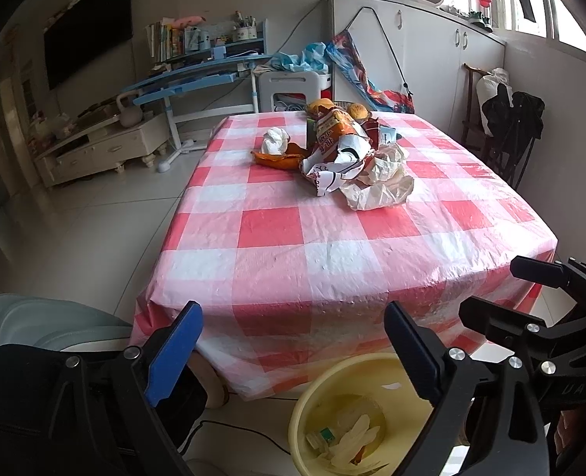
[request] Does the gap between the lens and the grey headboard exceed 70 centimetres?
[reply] not in this picture
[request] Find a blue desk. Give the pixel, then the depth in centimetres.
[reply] [200, 75], 89.7 centimetres
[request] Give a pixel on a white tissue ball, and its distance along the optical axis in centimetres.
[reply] [275, 140], 31.8 centimetres
